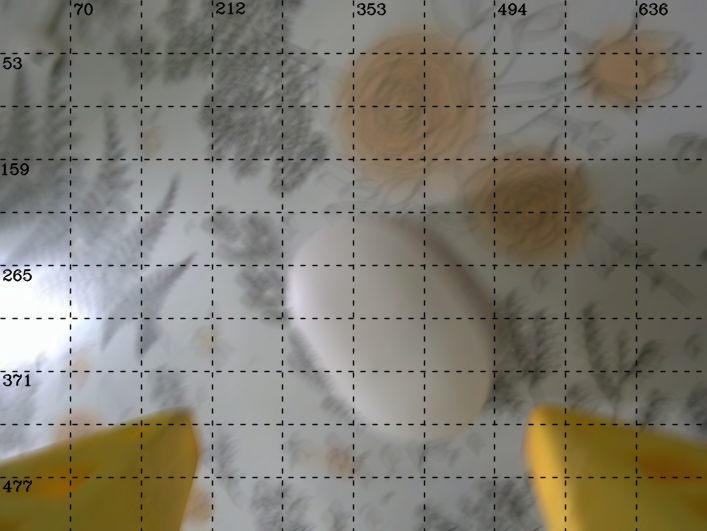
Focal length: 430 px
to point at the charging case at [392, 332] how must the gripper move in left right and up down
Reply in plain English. Shift 0.008m right and 0.008m up.
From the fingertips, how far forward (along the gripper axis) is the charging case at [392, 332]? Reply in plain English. 0.025m.
